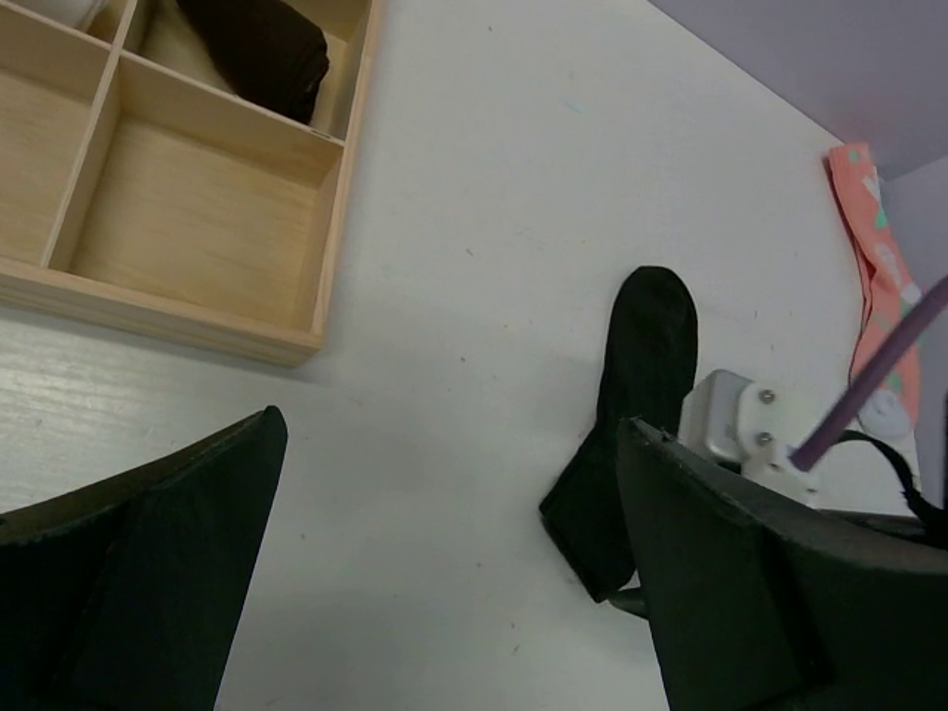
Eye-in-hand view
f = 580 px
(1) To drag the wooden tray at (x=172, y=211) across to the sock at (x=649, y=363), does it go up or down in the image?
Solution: down
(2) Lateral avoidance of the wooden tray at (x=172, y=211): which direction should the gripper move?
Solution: right
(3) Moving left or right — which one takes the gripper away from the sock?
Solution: left
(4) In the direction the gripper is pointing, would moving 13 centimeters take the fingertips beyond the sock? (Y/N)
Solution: N
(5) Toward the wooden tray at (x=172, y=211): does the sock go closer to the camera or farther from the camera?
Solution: closer
